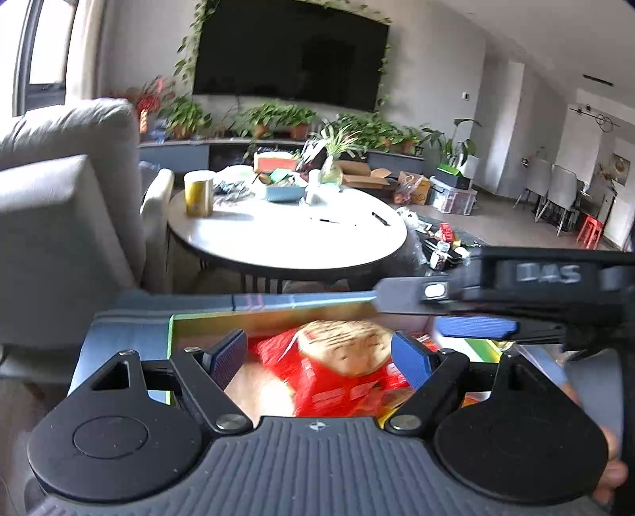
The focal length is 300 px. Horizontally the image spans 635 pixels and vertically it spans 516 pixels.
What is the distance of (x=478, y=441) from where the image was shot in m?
0.048

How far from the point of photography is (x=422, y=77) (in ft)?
7.892

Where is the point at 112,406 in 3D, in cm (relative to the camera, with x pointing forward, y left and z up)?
(5.6, 5.1, -3.5)

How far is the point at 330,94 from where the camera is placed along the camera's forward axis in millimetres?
2215

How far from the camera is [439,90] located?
8.338 feet

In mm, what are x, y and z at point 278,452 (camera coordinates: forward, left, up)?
(50, 8, -37)

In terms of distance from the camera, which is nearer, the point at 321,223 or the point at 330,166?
the point at 321,223

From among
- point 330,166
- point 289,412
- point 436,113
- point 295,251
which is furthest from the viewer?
point 436,113

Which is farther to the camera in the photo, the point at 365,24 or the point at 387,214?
the point at 365,24

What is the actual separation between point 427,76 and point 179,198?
276.3 cm

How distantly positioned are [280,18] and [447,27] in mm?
1800

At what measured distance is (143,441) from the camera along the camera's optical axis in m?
0.046

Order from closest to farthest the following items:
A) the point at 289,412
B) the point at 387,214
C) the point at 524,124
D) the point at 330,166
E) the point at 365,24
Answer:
1. the point at 289,412
2. the point at 387,214
3. the point at 330,166
4. the point at 365,24
5. the point at 524,124

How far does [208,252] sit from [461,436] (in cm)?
64.2

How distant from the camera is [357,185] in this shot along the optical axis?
2127 mm

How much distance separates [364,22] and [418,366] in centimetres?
280.1

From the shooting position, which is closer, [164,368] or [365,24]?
[164,368]

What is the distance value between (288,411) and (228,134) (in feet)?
7.560

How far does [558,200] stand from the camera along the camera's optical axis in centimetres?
285.9

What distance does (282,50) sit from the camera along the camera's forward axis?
1863 mm

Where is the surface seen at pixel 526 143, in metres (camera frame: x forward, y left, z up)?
(3.315, -3.068, 1.804)

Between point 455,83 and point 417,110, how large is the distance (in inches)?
25.88

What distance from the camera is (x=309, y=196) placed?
1.030 metres
